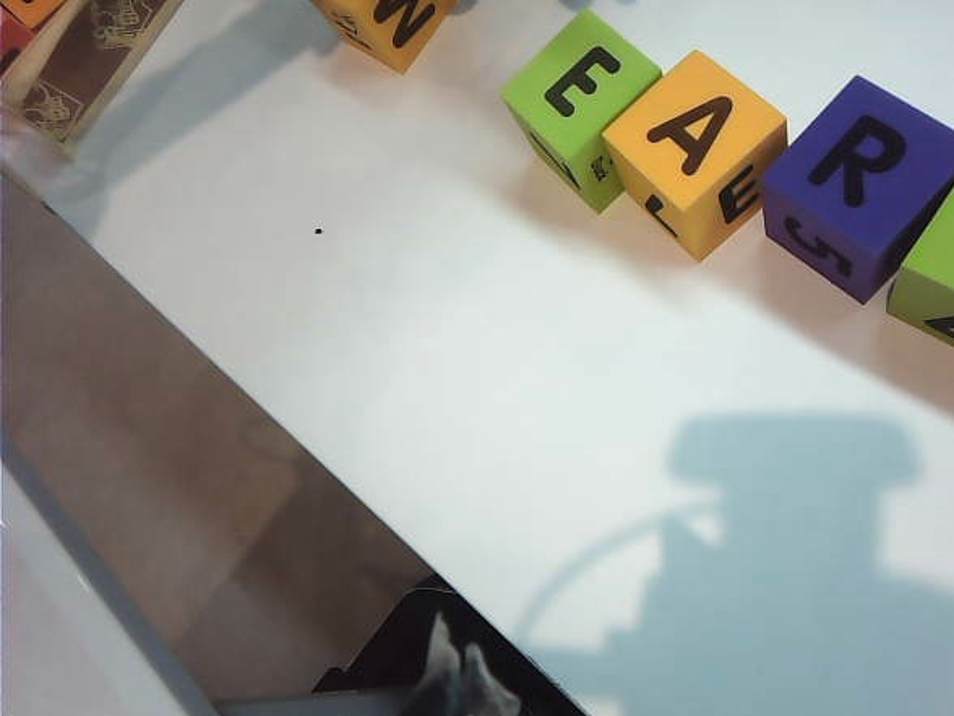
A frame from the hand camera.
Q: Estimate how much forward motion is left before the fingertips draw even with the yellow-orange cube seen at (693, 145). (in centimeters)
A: About 22.8 centimeters
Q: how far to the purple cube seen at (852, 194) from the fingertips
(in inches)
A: About 9.0 inches
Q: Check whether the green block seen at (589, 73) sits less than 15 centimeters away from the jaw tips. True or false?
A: False
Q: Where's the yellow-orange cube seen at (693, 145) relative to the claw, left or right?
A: Right
